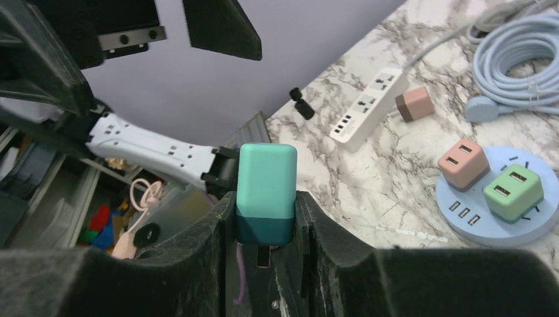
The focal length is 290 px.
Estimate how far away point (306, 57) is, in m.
0.688
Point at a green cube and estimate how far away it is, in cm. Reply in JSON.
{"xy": [513, 192], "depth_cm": 24.8}
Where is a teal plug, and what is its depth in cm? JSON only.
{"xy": [265, 185], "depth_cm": 12.5}
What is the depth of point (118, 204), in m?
2.486
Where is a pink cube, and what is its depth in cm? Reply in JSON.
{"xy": [465, 162], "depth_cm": 28.8}
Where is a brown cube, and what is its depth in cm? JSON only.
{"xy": [414, 104], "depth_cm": 41.5}
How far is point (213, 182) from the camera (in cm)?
44.3
